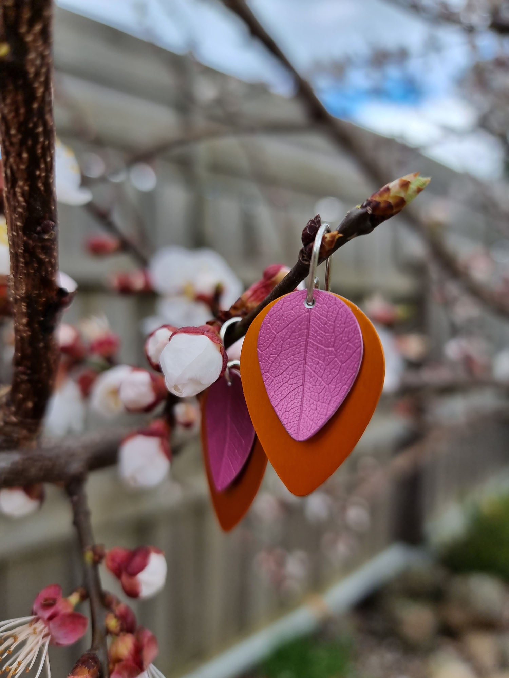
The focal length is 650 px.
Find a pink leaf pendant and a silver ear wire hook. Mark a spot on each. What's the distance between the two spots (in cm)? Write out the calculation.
Pink leaf pendant: at (308, 358), depth ≈ 11.9 cm
Silver ear wire hook: at (314, 265), depth ≈ 11.7 cm
Difference in the image plane ≈ 1.7 cm
Depth difference = 11.9 - 11.7 = 0.2 cm
Straight-line distance = sqrt(difference in the image plane^2 + depth difference^2) = sqrt(1.7^2 + 0.2^2) = 1.7 cm
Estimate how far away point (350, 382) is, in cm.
11.6
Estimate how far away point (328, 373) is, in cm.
11.7
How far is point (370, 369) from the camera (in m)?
0.115
